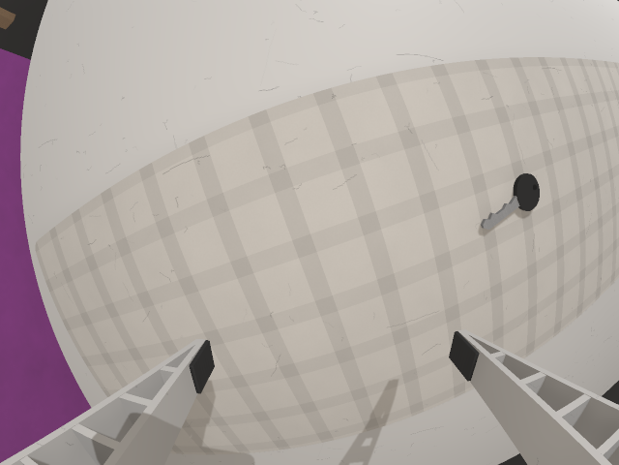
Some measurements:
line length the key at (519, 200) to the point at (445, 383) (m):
0.125
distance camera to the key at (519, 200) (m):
0.120
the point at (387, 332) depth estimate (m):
0.136
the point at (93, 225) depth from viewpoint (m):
0.126
